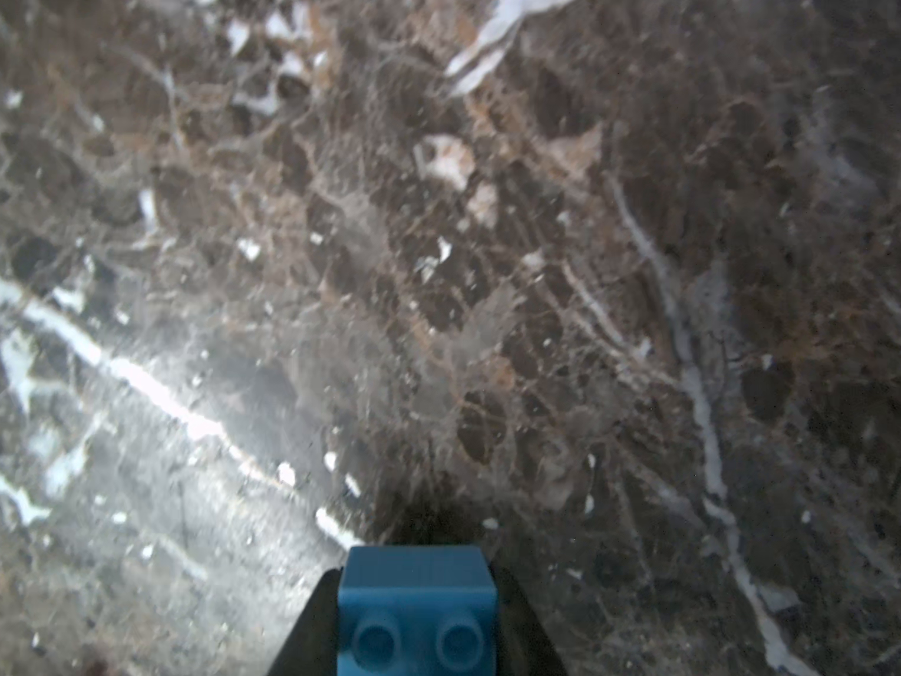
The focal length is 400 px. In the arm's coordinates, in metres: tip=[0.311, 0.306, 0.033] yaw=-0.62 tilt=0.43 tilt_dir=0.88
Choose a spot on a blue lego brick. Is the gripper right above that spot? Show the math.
Blue lego brick: at (415, 624)
Spot straight below the gripper: (412, 589)
Gap right in the picture ≈ 0.000 m
Gap up in the picture ≈ 0.004 m
Picture right, in the arm's axes = (cos(yaw), sin(yaw)) = (cos(-0.62), sin(-0.62)) = (0.814, -0.581)
Picture up, in the arm's axes = (-sin(yaw), cos(yaw)) = (0.581, 0.814)
Move = gap right · picture right + gap up · picture up = 0.000 · (0.814, -0.581) + 0.004 · (0.581, 0.814) = (0.002, 0.003) m
Target = tip + move = (0.311, 0.306) + (0.002, 0.003) = (0.313, 0.309) m
Distance to move = √(0.002² + 0.003²) = 0.004 m
Lined up (within 0.02 m)? 0.004 < 0.02, so yes
